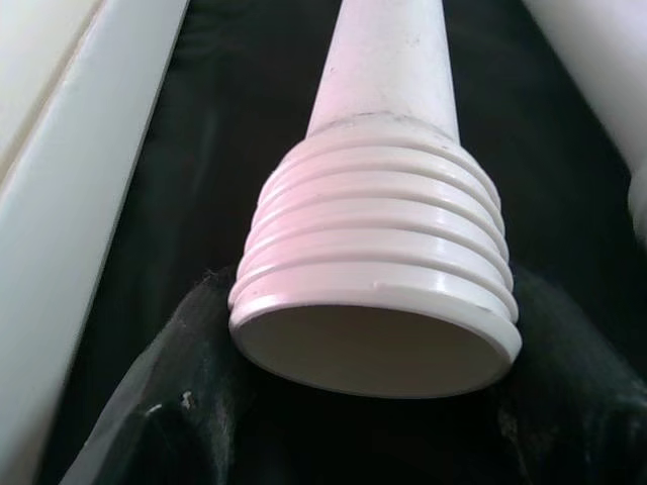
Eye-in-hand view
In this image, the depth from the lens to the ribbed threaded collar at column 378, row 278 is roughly 5cm.
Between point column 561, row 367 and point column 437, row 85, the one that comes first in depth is point column 561, row 367.
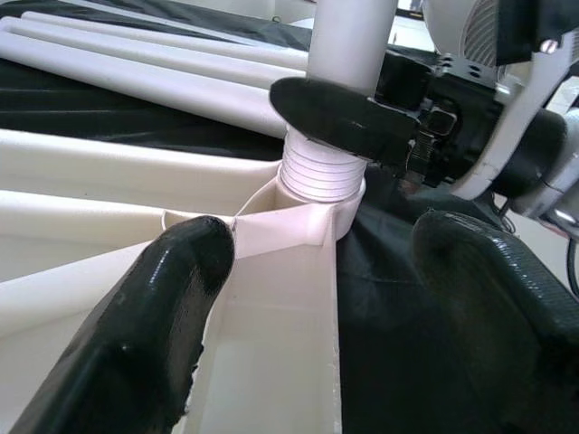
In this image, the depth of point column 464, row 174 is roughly 16cm.
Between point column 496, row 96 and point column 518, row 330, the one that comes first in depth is point column 518, row 330.
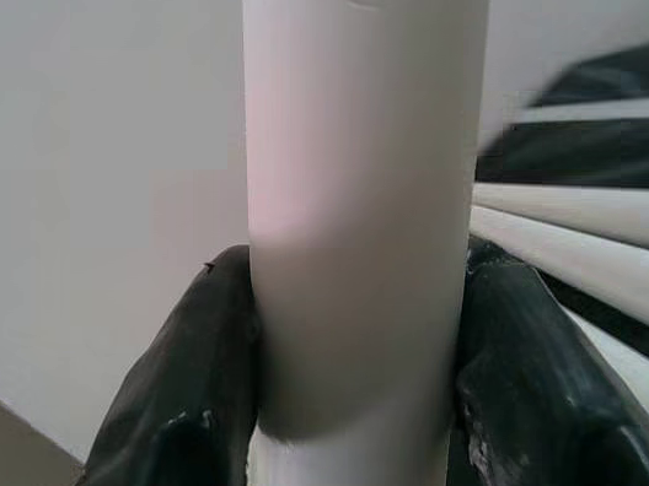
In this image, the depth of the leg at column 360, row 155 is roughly 6cm.
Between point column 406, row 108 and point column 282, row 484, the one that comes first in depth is point column 406, row 108.
